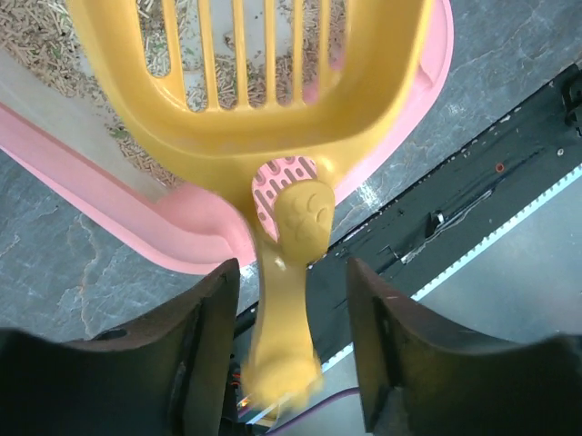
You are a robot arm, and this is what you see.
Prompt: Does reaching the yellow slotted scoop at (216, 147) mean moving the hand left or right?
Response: I'd say left.

